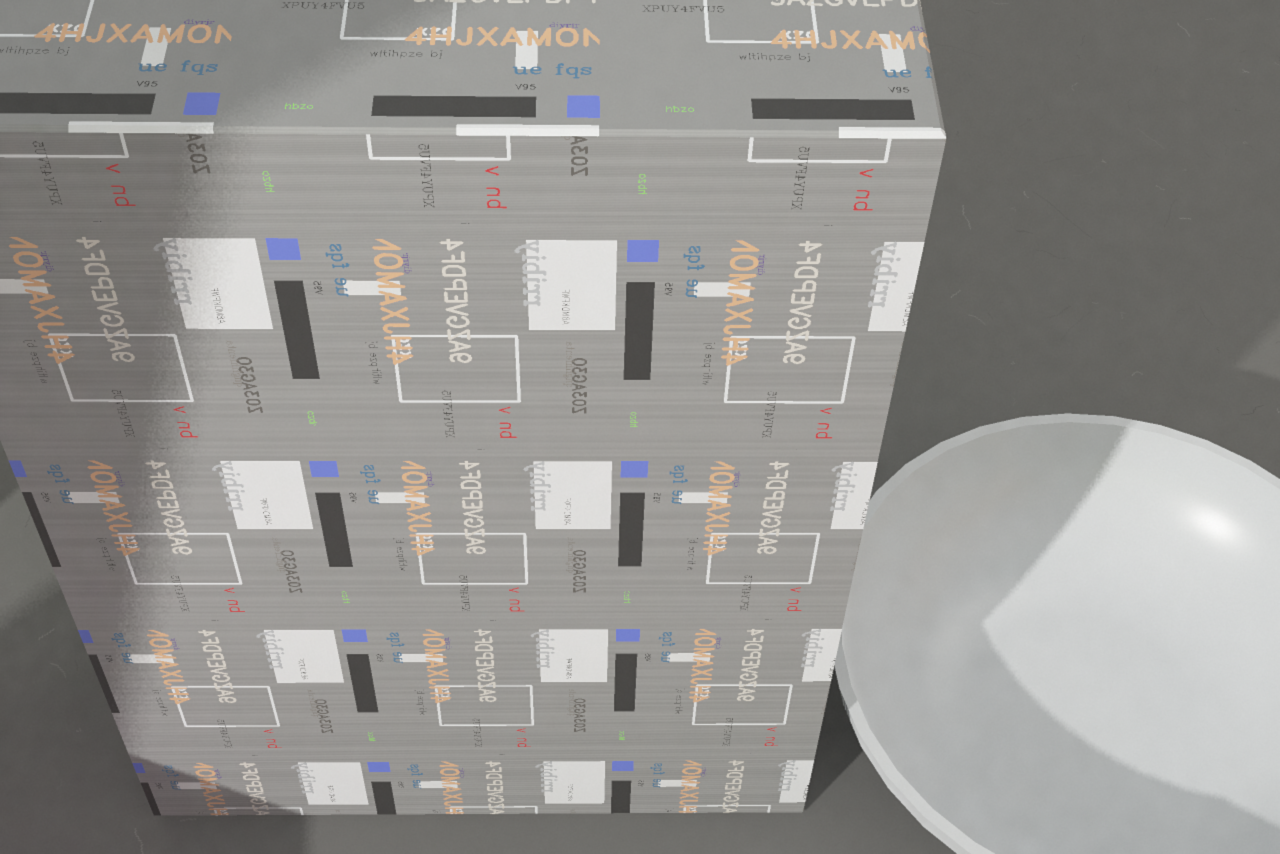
Comparing how far the surface at [462, 683] and the surface at [294, 265] are from the camera, the farther is the surface at [462, 683].
The estimated distance from the surface at [831, 719] to the surface at [294, 265] is 22.9 cm.
Weighing the surface at [85, 764] against the surface at [554, 35] for camera distance, the nearer is the surface at [554, 35].
Out of the surface at [373, 423] and the surface at [831, 719], closest to the camera is the surface at [373, 423].
